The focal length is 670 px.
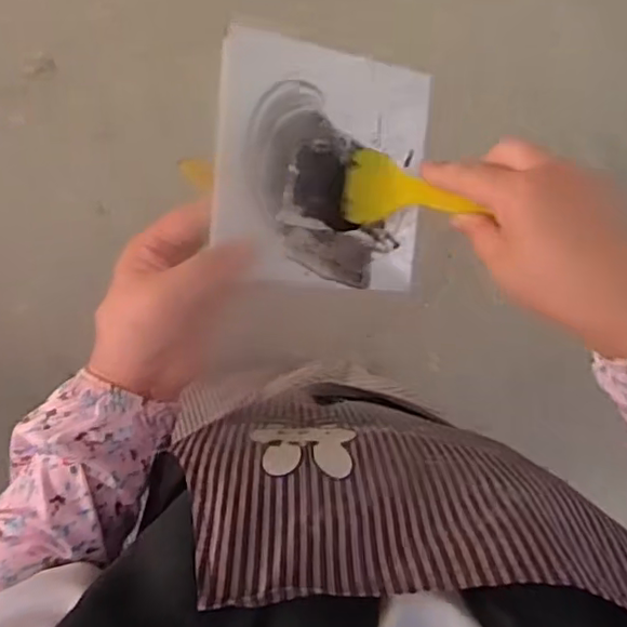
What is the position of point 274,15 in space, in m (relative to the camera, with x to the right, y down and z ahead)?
(-0.092, -0.695, 1.554)

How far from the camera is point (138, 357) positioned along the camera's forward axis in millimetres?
392

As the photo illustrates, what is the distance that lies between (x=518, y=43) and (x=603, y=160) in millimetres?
336

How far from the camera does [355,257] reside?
0.455 m

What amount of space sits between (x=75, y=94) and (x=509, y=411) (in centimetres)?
113.5

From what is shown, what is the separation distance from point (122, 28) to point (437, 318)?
94.3 centimetres

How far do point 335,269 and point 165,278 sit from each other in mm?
118

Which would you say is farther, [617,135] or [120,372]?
[617,135]

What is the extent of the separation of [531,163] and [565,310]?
86 mm

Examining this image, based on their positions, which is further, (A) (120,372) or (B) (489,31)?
(B) (489,31)

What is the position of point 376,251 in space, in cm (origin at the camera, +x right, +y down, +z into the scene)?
(4.4, -4.3, 46.2)

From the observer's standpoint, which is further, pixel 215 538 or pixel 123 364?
pixel 123 364

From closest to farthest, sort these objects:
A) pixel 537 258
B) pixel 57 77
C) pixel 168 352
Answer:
pixel 537 258 < pixel 168 352 < pixel 57 77

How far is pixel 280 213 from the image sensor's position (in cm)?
41.7

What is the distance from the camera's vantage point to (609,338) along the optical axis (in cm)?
35.4

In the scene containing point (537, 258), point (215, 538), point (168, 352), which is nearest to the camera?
point (215, 538)

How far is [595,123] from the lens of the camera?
5.073ft

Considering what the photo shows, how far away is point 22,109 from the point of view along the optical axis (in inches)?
55.19

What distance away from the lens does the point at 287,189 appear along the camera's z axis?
0.419 metres

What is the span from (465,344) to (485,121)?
0.569 meters

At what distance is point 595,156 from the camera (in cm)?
156.0

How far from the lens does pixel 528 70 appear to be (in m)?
1.550

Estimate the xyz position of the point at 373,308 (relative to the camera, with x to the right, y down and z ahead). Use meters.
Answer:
(0.128, -0.010, 1.425)
